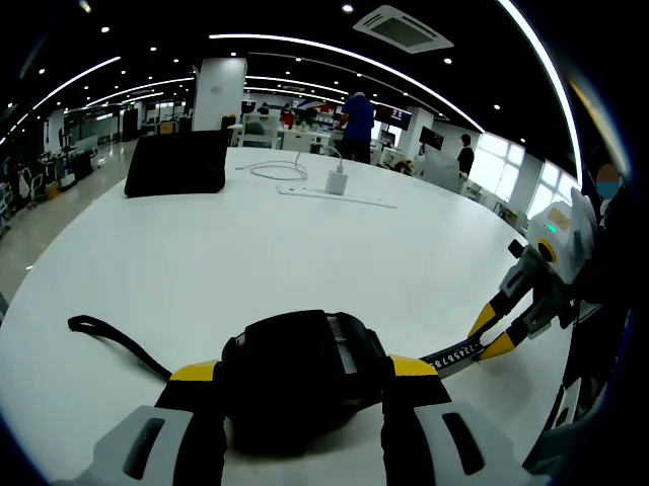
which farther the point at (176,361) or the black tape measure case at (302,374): The point at (176,361).
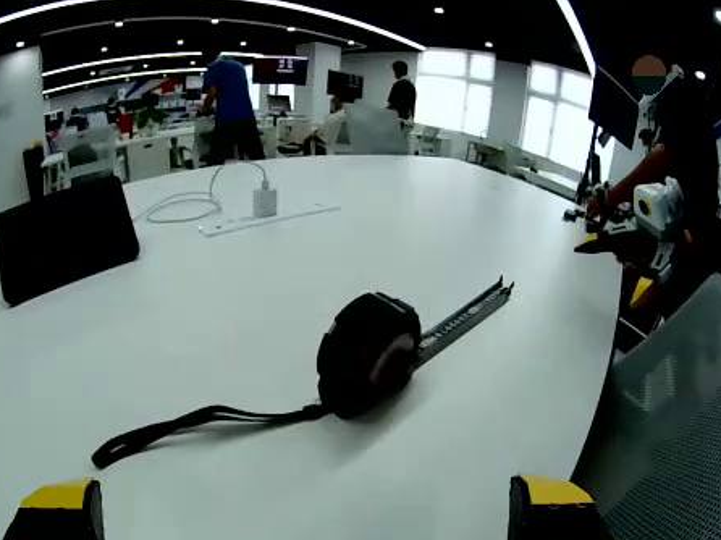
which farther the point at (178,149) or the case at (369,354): The point at (178,149).
